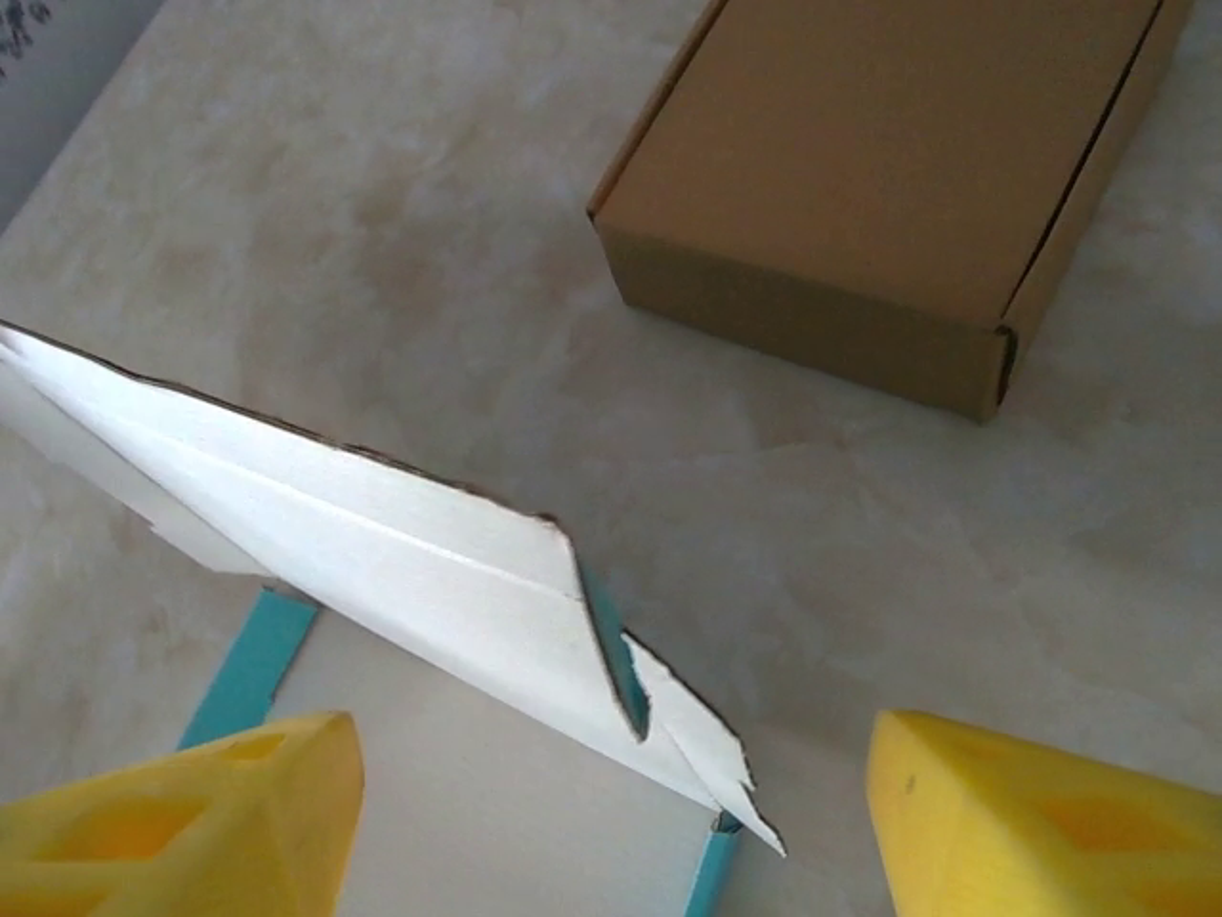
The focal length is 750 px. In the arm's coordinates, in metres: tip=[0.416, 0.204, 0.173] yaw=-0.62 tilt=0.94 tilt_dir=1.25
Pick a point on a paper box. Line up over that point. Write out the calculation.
Paper box: pixel (548, 774)
Going straight down, the gripper lands at: (808, 784)
Offset right in the picture ~ -0.088 m
Offset up in the picture ~ 0.004 m
Picture right, in the arm's axes = (cos(yaw), sin(yaw)) = (cos(-0.62), sin(-0.62)) = (0.814, -0.581)
Picture up, in the arm's axes = (-sin(yaw), cos(yaw)) = (0.581, 0.814)
Move = offset right * picture right + offset up * picture up = -0.088 * (0.814, -0.581) + 0.004 * (0.581, 0.814) = (-0.069, 0.054) m
Goal = tip + move = (0.416, 0.204) + (-0.069, 0.054) = (0.347, 0.258) m
Length of the move = sqrt((-0.069)**2 + 0.054**2) = 0.088 m
Already lined up (within 0.02 m)? 0.088 >= 0.02, so no
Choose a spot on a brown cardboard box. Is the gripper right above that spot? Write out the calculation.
Brown cardboard box: pixel (850, 190)
Going straight down, the gripper lands at: (808, 784)
Offset right in the picture ~ 0.040 m
Offset up in the picture ~ 0.173 m
Picture right, in the arm's axes = (cos(yaw), sin(yaw)) = (cos(-0.62), sin(-0.62)) = (0.814, -0.581)
Picture up, in the arm's axes = (-sin(yaw), cos(yaw)) = (0.581, 0.814)
Move = offset right * picture right + offset up * picture up = 0.040 * (0.814, -0.581) + 0.173 * (0.581, 0.814) = (0.133, 0.118) m
Goal = tip + move = (0.416, 0.204) + (0.133, 0.118) = (0.549, 0.322) m
Length of the move = sqrt(0.133**2 + 0.118**2) = 0.178 m
Lined up (within 0.02 m)? 0.178 >= 0.02, so no
